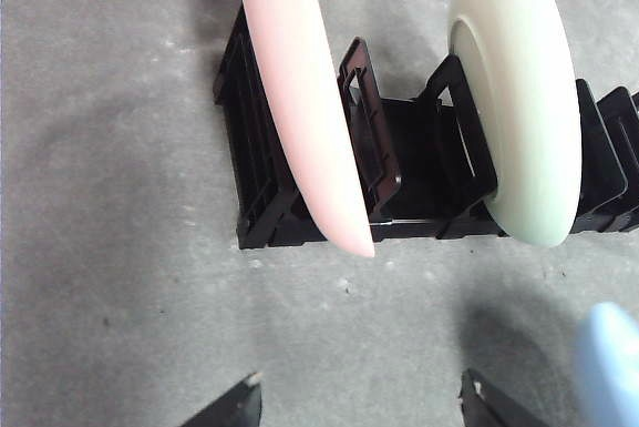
For the fingertips to be even with the green plate at (526,111), the arm must advance 17 cm.
The left/right displacement of the green plate at (526,111) relative to the tool tip is 8 cm to the right.
The camera sees the rack at (432,145) at a depth of 40 cm.
The planar move that aligns the end effector with the rack at (432,145) is 5 cm to the right and 2 cm up.
